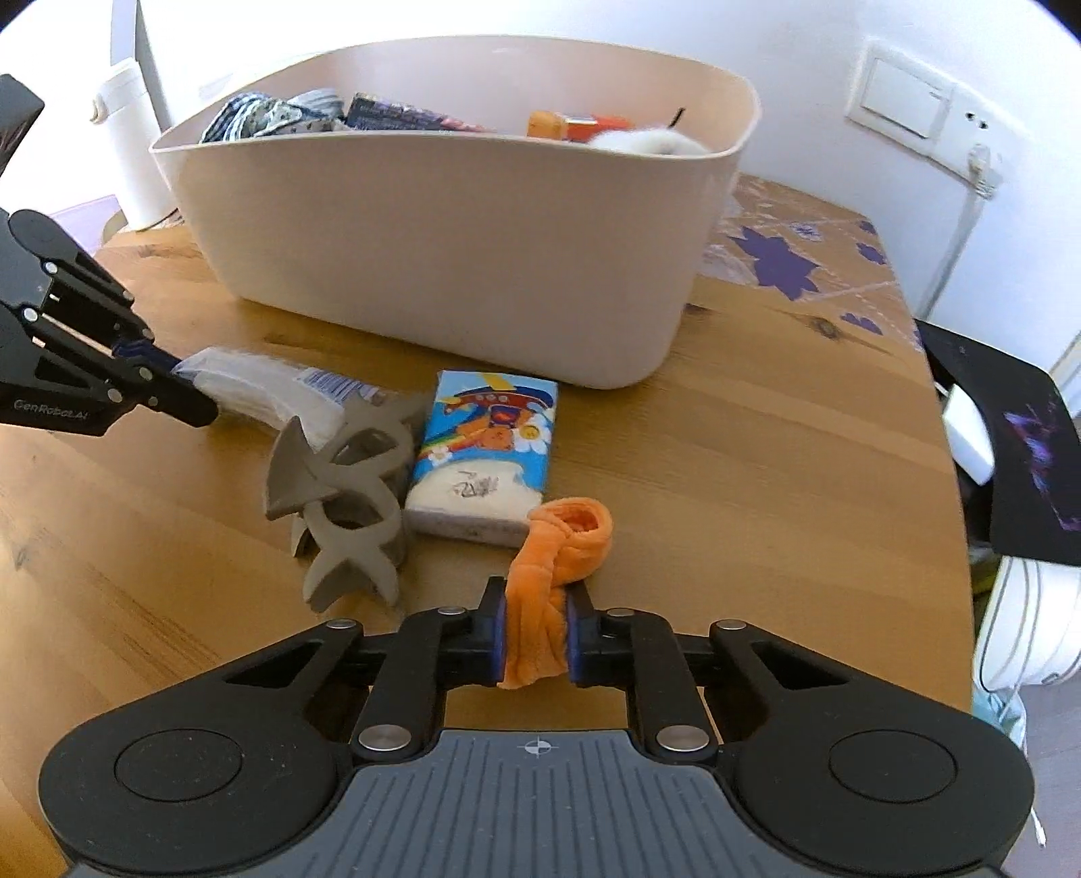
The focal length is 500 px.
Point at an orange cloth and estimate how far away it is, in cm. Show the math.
Location: (568, 541)
Edges: (513, 688), (580, 498)
Apparent span = √((580 - 513)² + (688 - 498)²) = 201 px
Real span ≈ 5.1 cm
Depth = focal length · real span / apparent span = 500 · 5.1 / 201 = 12.7 cm
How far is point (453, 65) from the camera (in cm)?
25.8
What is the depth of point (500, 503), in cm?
16.7
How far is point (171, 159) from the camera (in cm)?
15.6
